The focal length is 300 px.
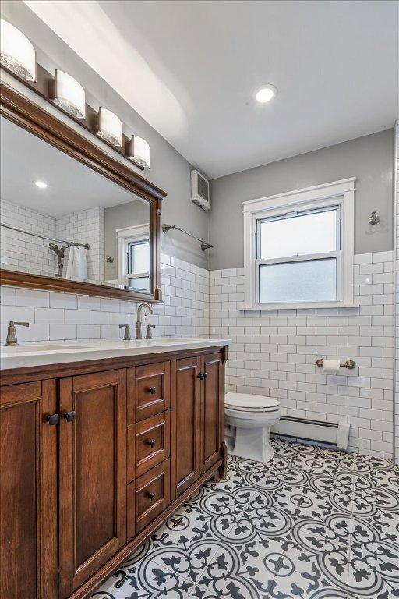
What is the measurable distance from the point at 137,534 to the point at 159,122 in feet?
8.27

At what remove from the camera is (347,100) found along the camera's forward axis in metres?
2.07

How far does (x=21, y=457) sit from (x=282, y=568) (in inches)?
46.0

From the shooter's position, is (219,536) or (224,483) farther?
(224,483)

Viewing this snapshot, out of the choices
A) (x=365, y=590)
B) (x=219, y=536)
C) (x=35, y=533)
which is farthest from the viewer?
(x=219, y=536)

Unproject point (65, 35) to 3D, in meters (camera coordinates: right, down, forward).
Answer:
(-0.69, -1.36, 1.55)

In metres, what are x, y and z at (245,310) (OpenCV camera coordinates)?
(0.43, 0.10, 2.87)

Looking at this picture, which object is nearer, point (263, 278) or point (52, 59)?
point (52, 59)

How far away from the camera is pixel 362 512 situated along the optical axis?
1650 mm

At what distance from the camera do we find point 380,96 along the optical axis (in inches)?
80.3

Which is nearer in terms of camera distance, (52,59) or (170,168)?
(52,59)

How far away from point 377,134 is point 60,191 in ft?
7.92

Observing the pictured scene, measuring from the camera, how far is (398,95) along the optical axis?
6.64ft

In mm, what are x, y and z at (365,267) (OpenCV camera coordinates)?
(1325, -259, 2410)

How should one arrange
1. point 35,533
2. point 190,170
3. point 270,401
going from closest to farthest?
point 35,533 → point 270,401 → point 190,170

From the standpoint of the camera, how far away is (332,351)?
8.21 ft

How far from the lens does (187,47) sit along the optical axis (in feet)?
5.48

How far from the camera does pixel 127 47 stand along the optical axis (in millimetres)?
1656

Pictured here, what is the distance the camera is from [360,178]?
2.45 m

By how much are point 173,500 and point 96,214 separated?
161cm

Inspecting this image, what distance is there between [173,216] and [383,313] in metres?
1.85

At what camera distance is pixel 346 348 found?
246 centimetres

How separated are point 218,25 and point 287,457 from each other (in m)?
2.79
